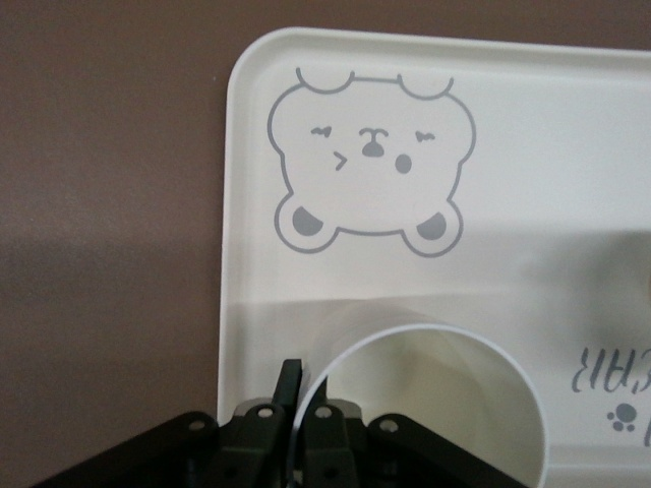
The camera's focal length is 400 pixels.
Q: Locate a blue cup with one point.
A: Not in frame
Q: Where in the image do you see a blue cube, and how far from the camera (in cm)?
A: Not in the image
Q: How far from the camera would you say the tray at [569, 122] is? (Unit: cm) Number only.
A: 20
